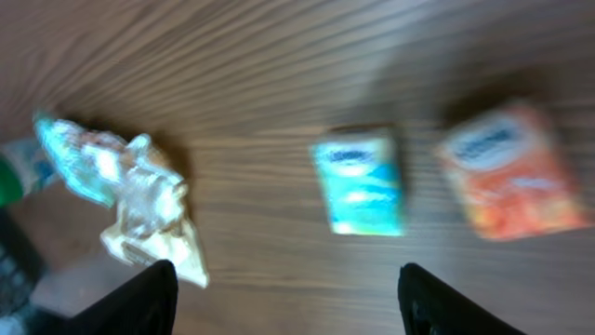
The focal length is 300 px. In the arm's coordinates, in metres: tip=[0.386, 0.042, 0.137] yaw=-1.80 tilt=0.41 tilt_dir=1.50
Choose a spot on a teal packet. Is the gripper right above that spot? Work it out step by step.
Teal packet: pixel (354, 153)
Where the gripper would land: (369, 140)
Error right in the image ≈ -0.008 m
Error up in the image ≈ -0.009 m
Image right, in the arm's axes = (cos(yaw), sin(yaw)) = (cos(-1.80), sin(-1.80)) = (-0.227, -0.974)
Image up, in the arm's axes = (-sin(yaw), cos(yaw)) = (0.974, -0.227)
Move = error right × image right + error up × image up = -0.008 × (-0.227, -0.974) + (-0.009) × (0.974, -0.227) = (-0.007, 0.010) m
Target = tip + move = (0.386, 0.042) + (-0.007, 0.010) = (0.379, 0.052) m
Length of the move = √((-0.007)² + 0.010²) = 0.012 m
Lined up (within 0.02 m)? 0.012 < 0.02, so yes
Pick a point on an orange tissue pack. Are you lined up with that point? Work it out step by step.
Orange tissue pack: pixel (513, 184)
Where the gripper would land: (369, 140)
Error right in the image ≈ 0.080 m
Error up in the image ≈ -0.008 m
Image right, in the arm's axes = (cos(yaw), sin(yaw)) = (cos(-1.80), sin(-1.80)) = (-0.227, -0.974)
Image up, in the arm's axes = (-sin(yaw), cos(yaw)) = (0.974, -0.227)
Move = error right × image right + error up × image up = 0.080 × (-0.227, -0.974) + (-0.008) × (0.974, -0.227) = (-0.026, -0.076) m
Target = tip + move = (0.386, 0.042) + (-0.026, -0.076) = (0.360, -0.034) m
Length of the move = √((-0.026)² + (-0.076)²) = 0.080 m
Lined up (within 0.02 m)? 0.080 ≥ 0.02, so no
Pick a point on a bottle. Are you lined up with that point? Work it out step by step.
Bottle: pixel (28, 172)
Where the gripper would land: (369, 140)
Error right in the image ≈ -0.395 m
Error up in the image ≈ -0.103 m
Image right, in the arm's axes = (cos(yaw), sin(yaw)) = (cos(-1.80), sin(-1.80)) = (-0.227, -0.974)
Image up, in the arm's axes = (-sin(yaw), cos(yaw)) = (0.974, -0.227)
Move = error right × image right + error up × image up = -0.395 × (-0.227, -0.974) + (-0.103) × (0.974, -0.227) = (-0.011, 0.408) m
Target = tip + move = (0.386, 0.042) + (-0.011, 0.408) = (0.375, 0.450) m
Length of the move = √((-0.011)² + 0.408²) = 0.408 m
Lined up (within 0.02 m)? 0.408 ≥ 0.02, so no
